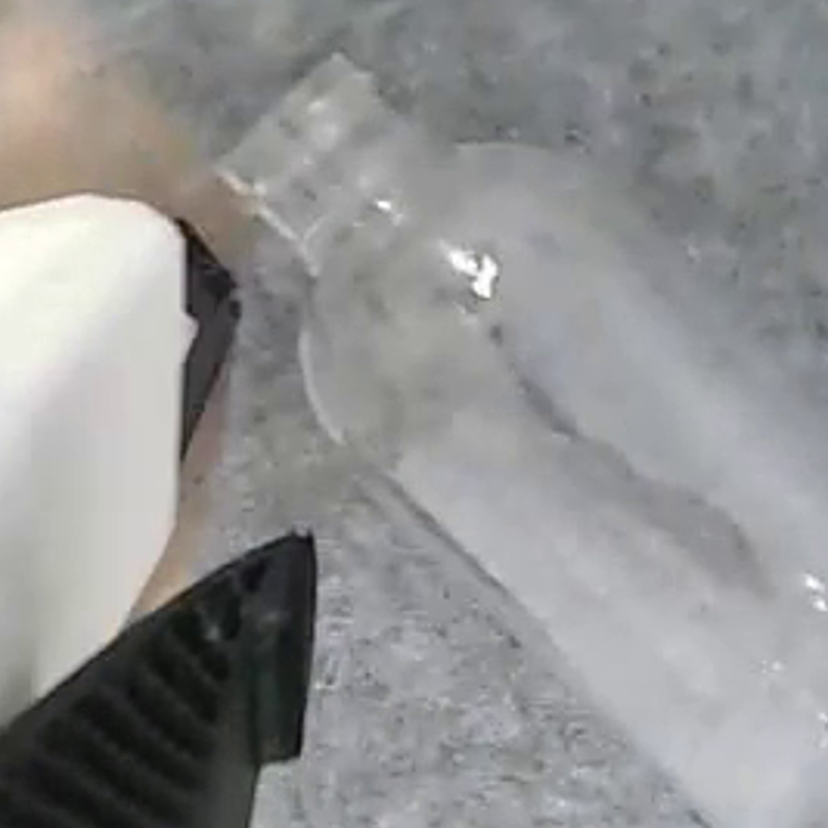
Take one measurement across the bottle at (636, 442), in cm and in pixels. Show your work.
Physical size ≈ 4.8 cm
Edge pixels: (492, 578), (747, 338)
Size in pixels = √((747 − 492)² + (578 − 338)²) = 350 px
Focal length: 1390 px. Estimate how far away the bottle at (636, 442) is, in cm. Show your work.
Distance = focal length × physical size / size in pixels = 1390 × 4.8 / 350 = 19.1 cm
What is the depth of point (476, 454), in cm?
18.4
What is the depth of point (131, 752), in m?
0.10
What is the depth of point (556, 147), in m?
0.17
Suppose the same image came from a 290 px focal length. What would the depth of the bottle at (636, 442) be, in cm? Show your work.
Distance = focal length × physical size / size in pixels = 290 × 4.8 / 350 = 4.0 cm
